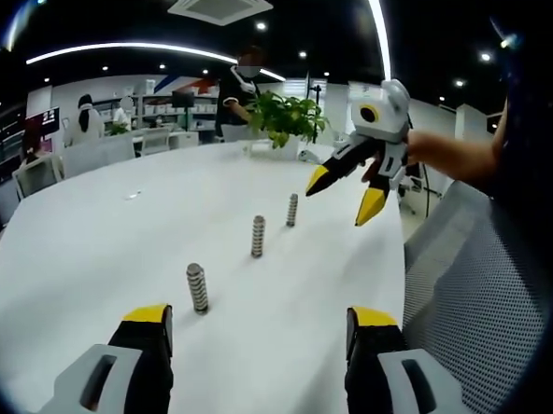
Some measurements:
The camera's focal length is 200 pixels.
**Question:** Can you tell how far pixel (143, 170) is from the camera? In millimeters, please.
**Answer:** 643 millimeters.

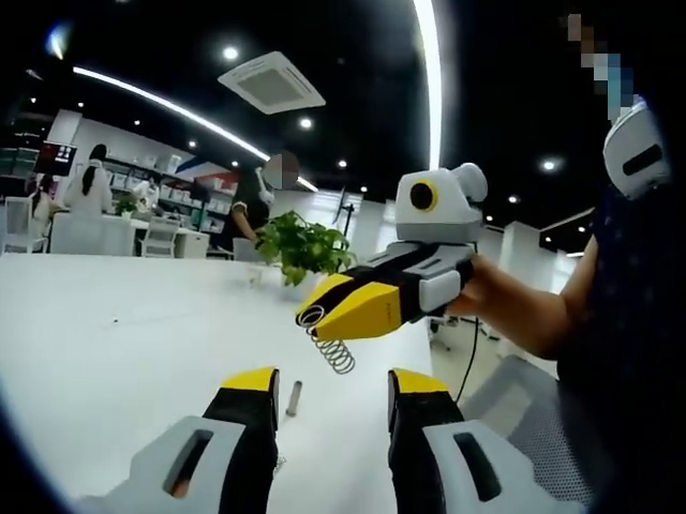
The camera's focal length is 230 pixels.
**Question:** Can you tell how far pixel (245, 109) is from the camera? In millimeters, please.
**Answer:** 2774 millimeters.

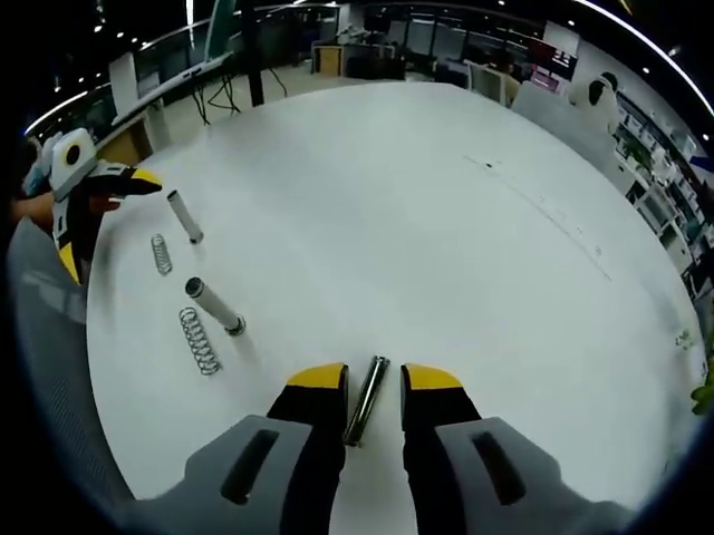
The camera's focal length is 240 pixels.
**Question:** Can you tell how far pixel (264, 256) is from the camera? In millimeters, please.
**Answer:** 182 millimeters.

